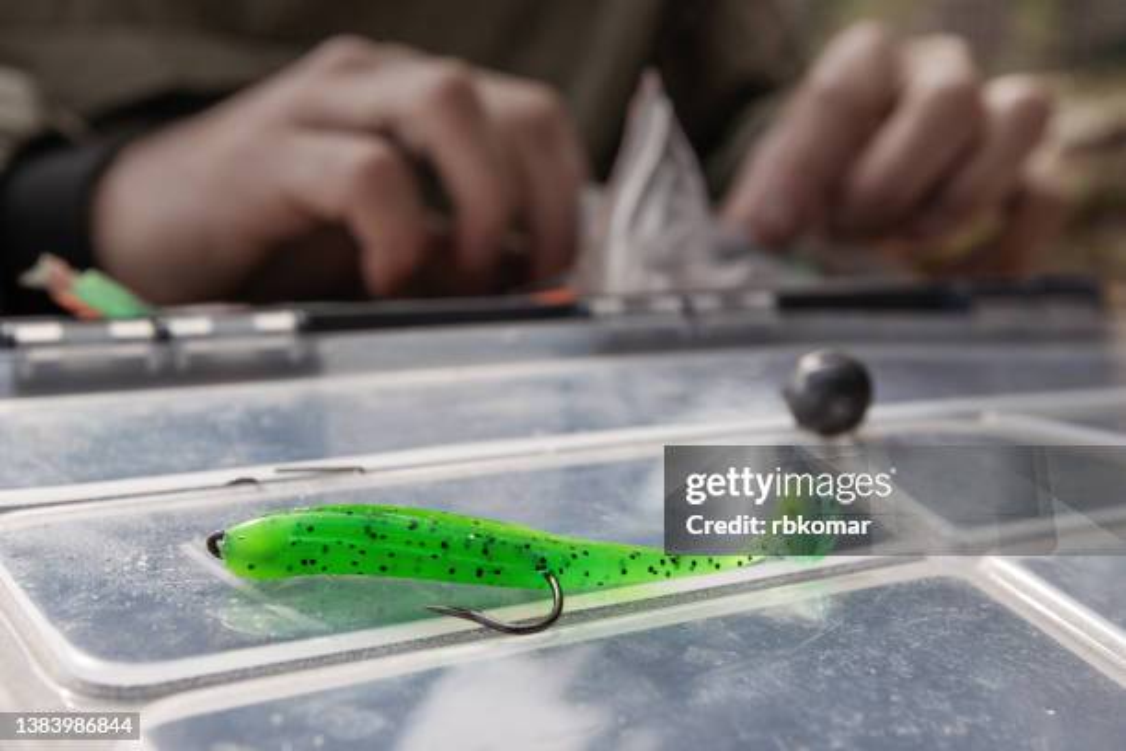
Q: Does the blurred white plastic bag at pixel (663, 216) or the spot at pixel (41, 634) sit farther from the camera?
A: the blurred white plastic bag at pixel (663, 216)
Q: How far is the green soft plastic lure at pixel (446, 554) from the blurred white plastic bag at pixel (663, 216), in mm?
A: 229 mm
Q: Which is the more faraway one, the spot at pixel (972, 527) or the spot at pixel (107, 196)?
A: the spot at pixel (107, 196)
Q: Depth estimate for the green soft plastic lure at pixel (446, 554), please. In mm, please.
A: 240 mm
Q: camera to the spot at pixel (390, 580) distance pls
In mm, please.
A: 245 mm
